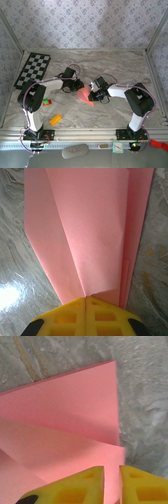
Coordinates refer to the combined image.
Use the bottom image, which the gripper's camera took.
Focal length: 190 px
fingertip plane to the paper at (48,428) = 1.8 centimeters
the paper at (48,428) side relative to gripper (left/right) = left
